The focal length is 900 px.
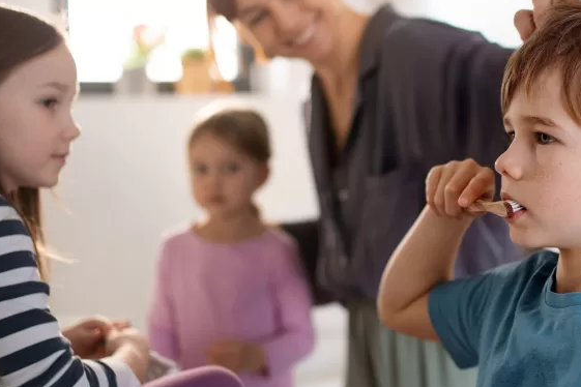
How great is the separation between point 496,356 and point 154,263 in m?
1.77

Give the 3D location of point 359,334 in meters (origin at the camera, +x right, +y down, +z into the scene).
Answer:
(0.10, 0.20, 1.29)

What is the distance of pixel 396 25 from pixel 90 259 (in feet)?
4.47

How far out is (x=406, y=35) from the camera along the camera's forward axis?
3.76 ft

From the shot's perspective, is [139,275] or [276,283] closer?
[276,283]

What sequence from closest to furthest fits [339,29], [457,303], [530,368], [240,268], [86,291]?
1. [530,368]
2. [457,303]
3. [339,29]
4. [240,268]
5. [86,291]

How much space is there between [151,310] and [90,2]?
1.00 m

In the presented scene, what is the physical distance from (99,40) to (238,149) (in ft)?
2.79

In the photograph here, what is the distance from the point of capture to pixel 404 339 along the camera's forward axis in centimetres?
119

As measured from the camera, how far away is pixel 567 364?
25.2 inches

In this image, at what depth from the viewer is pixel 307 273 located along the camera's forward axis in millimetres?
1551

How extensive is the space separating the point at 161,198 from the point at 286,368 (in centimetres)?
105

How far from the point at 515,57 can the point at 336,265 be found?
65 cm

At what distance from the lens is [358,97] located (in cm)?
120

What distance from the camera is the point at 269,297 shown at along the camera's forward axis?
59.9 inches

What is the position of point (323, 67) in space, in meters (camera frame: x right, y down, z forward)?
(0.05, -0.18, 1.32)

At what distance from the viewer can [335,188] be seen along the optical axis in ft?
4.27

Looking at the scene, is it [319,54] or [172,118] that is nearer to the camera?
[319,54]

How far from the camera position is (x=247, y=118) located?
1.64m

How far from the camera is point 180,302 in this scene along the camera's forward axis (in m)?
1.57

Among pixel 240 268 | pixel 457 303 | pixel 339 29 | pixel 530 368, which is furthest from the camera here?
pixel 240 268

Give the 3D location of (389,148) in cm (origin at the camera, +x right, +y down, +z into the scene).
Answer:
(13, -6, 117)
